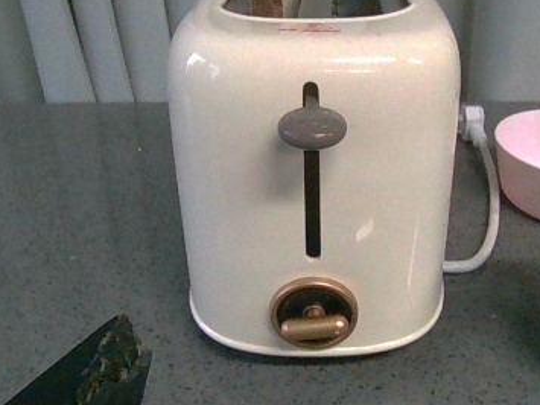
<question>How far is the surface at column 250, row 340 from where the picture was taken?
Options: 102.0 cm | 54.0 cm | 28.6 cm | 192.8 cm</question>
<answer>28.6 cm</answer>
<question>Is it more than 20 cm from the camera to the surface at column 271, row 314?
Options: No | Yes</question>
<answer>Yes</answer>
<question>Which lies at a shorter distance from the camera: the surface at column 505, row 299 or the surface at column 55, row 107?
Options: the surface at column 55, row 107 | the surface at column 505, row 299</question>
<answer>the surface at column 505, row 299</answer>
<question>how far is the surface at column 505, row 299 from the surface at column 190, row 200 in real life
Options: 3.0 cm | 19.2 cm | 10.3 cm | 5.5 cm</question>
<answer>19.2 cm</answer>
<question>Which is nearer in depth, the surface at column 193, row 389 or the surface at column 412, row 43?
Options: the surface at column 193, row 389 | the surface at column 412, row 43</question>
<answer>the surface at column 412, row 43</answer>
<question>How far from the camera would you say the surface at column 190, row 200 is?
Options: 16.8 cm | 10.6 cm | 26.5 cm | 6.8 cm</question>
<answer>26.5 cm</answer>
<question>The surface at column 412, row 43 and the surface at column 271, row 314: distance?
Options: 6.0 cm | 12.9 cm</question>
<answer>12.9 cm</answer>
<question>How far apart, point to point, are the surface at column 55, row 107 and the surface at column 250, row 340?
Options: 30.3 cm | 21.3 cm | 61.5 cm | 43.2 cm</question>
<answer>43.2 cm</answer>
